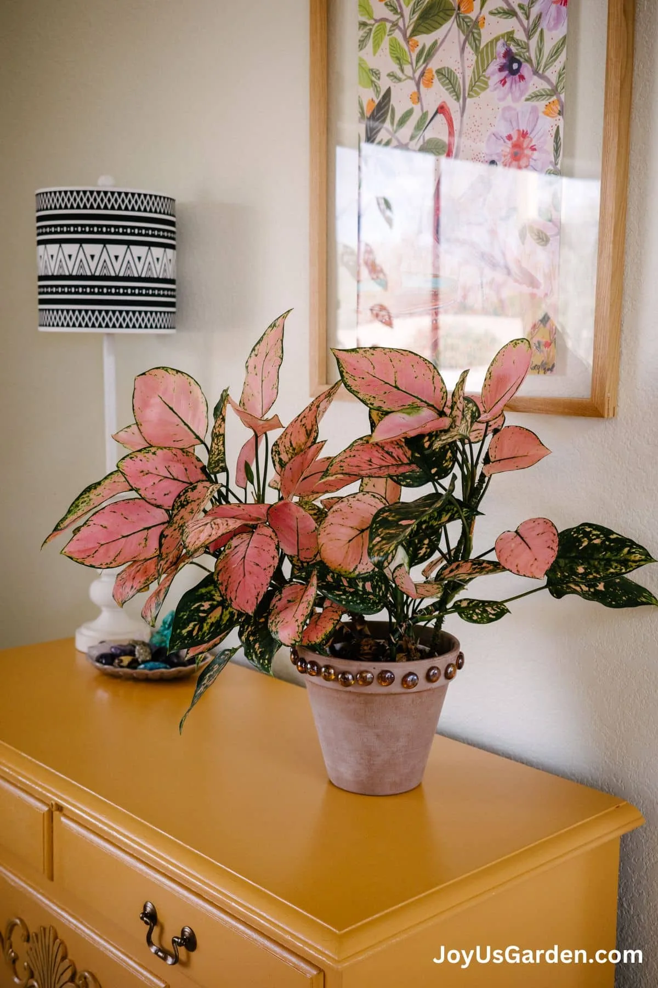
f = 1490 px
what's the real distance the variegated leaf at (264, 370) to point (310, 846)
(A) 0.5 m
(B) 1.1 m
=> (A)
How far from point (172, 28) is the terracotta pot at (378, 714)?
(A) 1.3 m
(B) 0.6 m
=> (A)
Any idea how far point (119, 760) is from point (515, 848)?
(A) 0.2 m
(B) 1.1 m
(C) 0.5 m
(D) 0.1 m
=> (C)
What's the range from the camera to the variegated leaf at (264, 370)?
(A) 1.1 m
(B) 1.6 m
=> (B)
